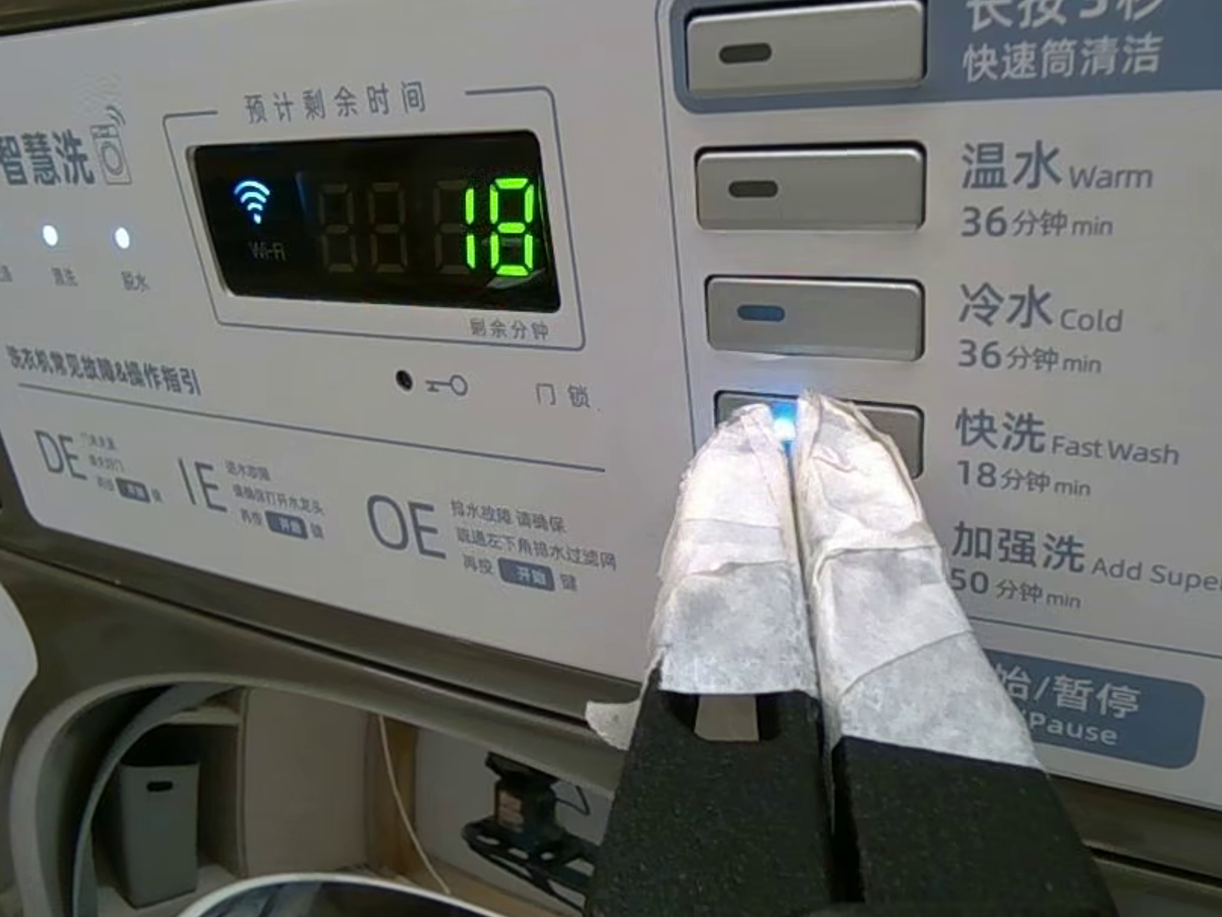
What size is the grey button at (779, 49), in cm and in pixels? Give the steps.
True span ≈ 3.1 cm
Edge pixels: (687, 55), (924, 40)
Span in the image = √((924 − 687)² + (55 − 40)²) = 237 px
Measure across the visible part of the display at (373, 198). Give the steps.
True span ≈ 2.6 cm
Edge pixels: (371, 140), (378, 302)
Span in the image = √((378 − 371)² + (302 − 140)²) = 162 px
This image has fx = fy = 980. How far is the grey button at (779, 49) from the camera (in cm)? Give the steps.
Depth = focal length × true span / span in the image = 980 × 3.1 / 237 = 12.8 cm
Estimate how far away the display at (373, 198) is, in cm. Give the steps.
Depth = focal length × true span / span in the image = 980 × 2.6 / 162 = 15.7 cm
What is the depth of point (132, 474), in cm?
22.0
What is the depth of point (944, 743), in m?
0.084
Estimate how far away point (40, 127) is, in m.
0.188
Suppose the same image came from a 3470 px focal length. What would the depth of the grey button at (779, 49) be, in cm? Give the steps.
Depth = focal length × true span / span in the image = 3470 × 3.1 / 237 = 45.4 cm
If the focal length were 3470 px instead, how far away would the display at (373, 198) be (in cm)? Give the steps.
Depth = focal length × true span / span in the image = 3470 × 2.6 / 162 = 55.7 cm
